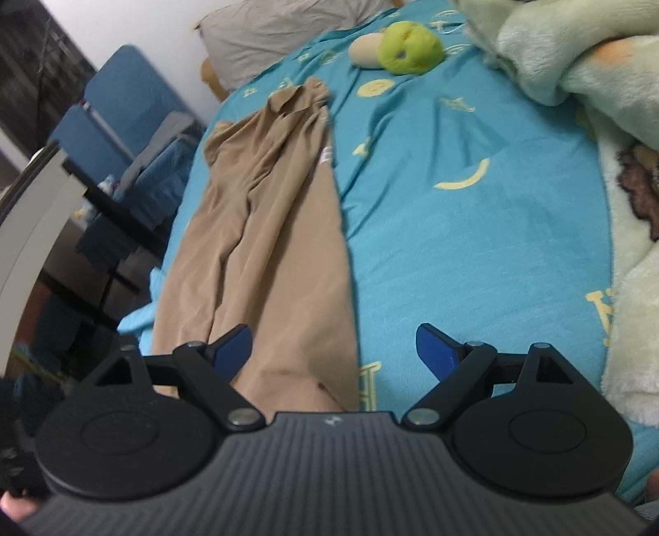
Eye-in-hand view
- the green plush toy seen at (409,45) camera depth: 42.2 centimeters
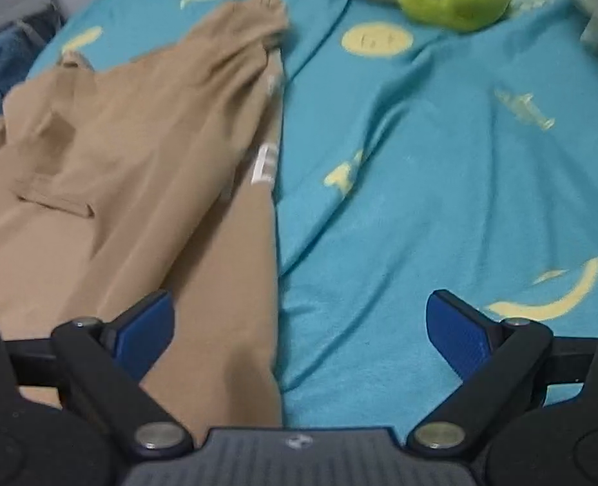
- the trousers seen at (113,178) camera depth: 30.5 centimeters
